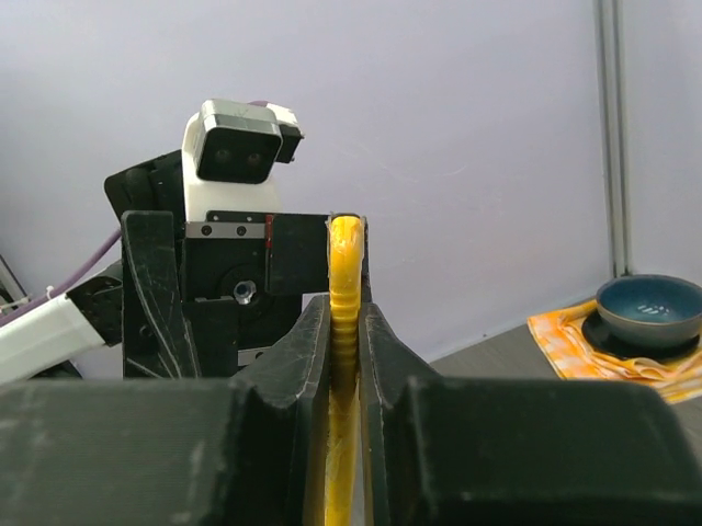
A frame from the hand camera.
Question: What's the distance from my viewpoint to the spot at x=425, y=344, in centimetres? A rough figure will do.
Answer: Roughly 82 cm from the viewpoint.

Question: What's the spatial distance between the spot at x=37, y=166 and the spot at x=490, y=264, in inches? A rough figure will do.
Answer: ~29 in

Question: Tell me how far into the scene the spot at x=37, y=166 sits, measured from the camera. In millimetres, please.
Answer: The camera is 586 mm from the spot at x=37, y=166.

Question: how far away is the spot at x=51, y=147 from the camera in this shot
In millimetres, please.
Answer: About 583 mm from the camera.

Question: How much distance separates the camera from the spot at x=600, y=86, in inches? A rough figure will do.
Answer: About 29 in from the camera.

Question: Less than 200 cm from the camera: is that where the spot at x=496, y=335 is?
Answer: Yes.

